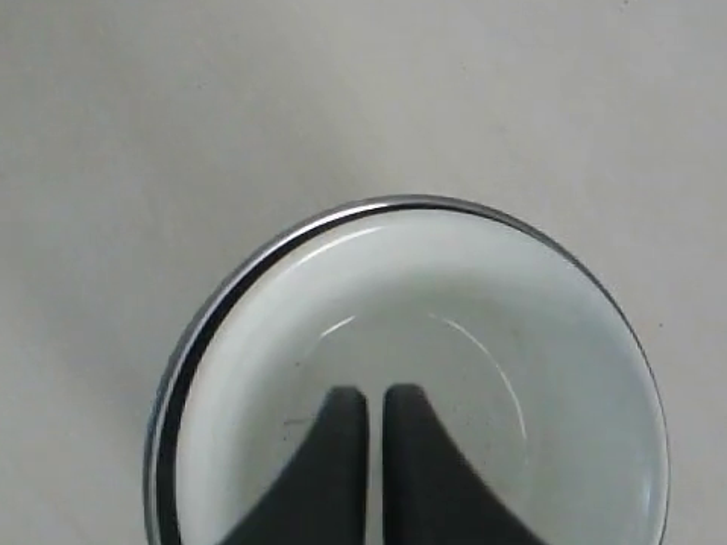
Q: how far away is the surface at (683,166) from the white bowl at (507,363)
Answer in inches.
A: 5.8
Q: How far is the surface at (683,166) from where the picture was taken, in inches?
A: 12.6
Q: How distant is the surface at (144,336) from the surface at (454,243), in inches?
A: 4.6
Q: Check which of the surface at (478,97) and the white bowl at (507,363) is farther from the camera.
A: surface at (478,97)
